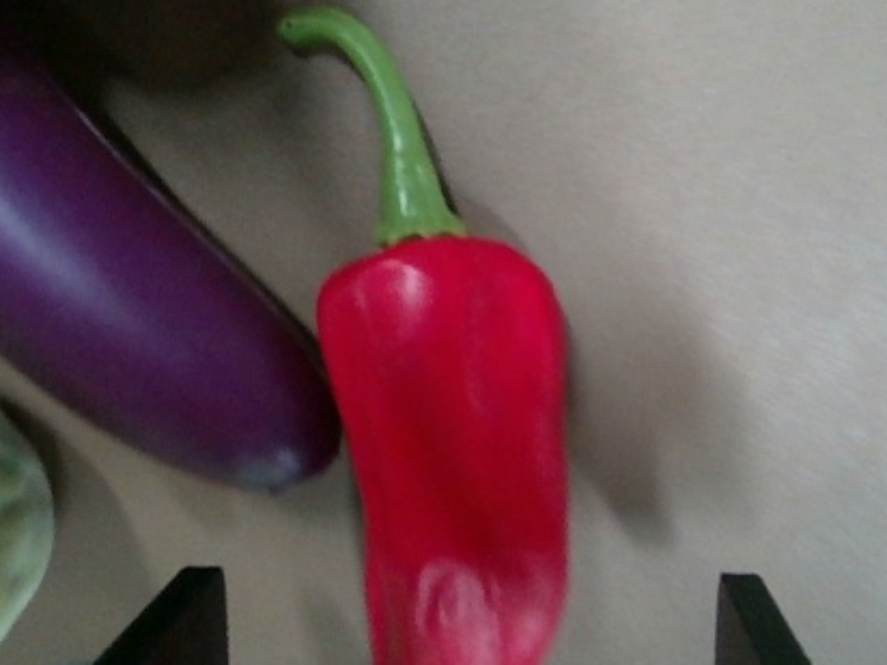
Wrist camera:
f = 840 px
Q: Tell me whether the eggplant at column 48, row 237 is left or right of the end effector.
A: Left
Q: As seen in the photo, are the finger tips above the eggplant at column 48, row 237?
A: No
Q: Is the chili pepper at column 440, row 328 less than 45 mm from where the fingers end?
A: No
